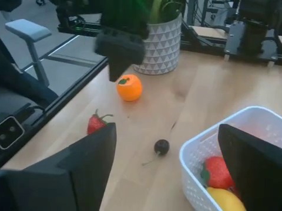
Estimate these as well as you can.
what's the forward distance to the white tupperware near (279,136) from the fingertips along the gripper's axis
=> Around 5 inches to go.
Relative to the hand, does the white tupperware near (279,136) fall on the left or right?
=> It's right for the white tupperware near (279,136).
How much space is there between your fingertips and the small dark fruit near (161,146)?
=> It measures 8 inches.
